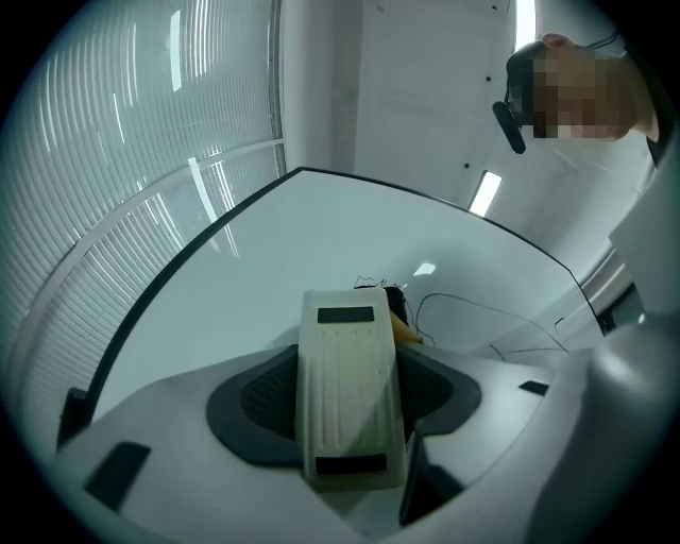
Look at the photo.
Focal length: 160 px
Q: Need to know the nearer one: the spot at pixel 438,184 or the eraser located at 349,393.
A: the eraser located at 349,393
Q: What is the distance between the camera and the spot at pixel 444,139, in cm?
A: 120.0 cm
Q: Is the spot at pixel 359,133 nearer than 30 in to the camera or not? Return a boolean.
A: false
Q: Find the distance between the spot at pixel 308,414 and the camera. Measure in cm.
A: 5.7 cm
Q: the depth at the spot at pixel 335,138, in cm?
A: 150.7 cm
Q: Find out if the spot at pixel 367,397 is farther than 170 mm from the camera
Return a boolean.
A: false
